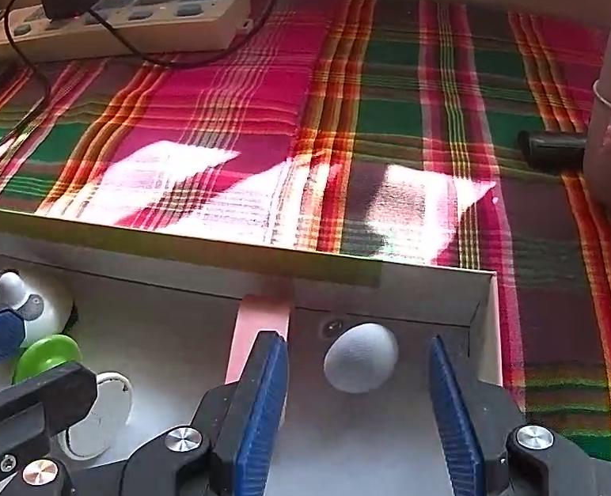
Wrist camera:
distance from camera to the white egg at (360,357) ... 15 centimetres.
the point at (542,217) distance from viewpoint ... 21 centimetres.
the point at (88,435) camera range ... 14 centimetres.
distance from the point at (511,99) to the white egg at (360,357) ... 21 centimetres.
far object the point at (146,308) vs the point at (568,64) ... The point at (568,64).
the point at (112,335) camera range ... 18 centimetres.
